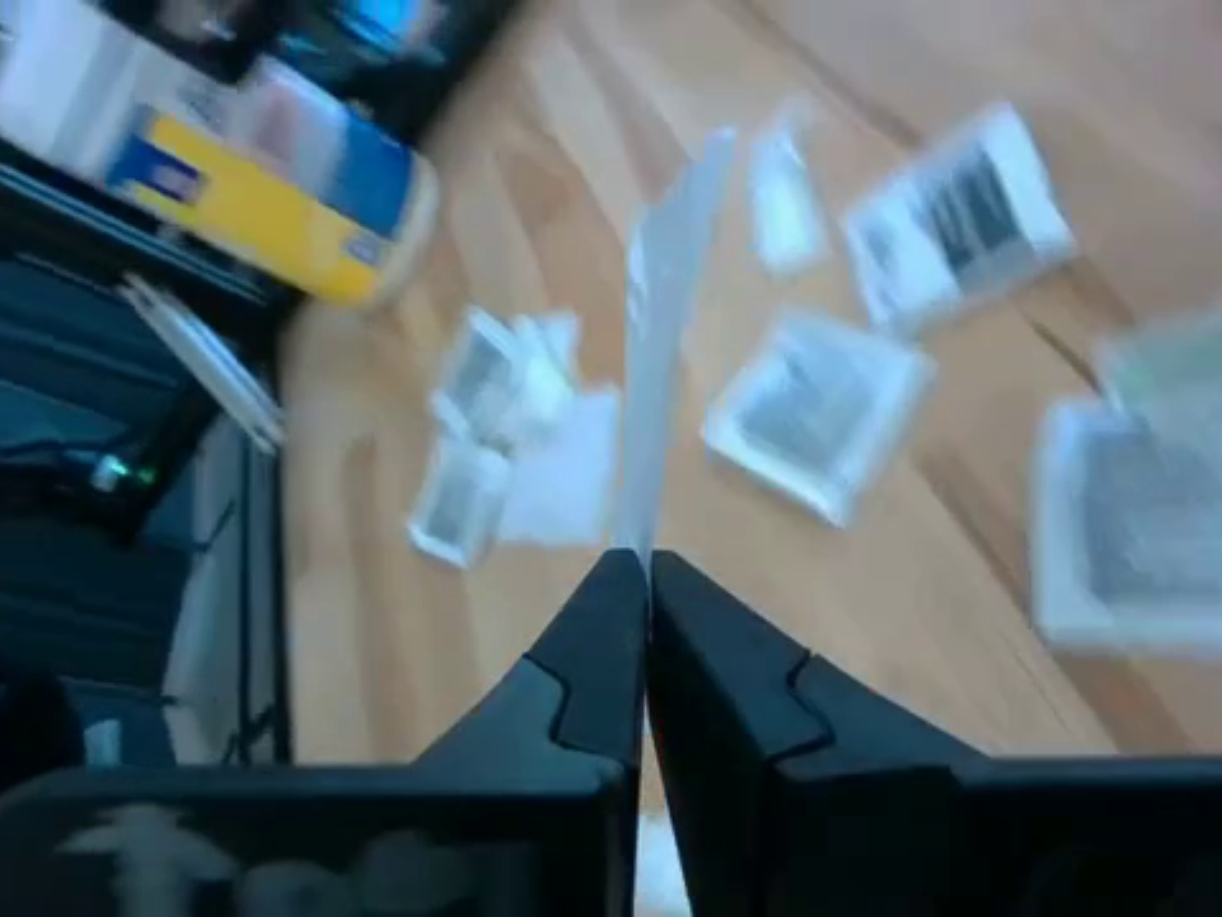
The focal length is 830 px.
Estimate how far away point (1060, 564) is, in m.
0.18
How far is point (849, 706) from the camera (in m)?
0.07
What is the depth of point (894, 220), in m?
0.25
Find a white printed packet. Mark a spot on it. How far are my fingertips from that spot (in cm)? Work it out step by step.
Where the fingertips would meet: pixel (660, 594), depth ~ 10.9 cm
White printed packet: pixel (1179, 551), depth ~ 16.9 cm
Ahead = object depth - fingertip depth = 16.9 - 10.9 = 6.0 cm
Right of the fingertips ~ 11.3 cm
Down from the fingertips ~ 0.2 cm
Distance = sqrt(ahead**2 + right**2 + down**2) = sqrt(6.0**2 + 11.3**2 + 0.2**2) = 12.8 cm
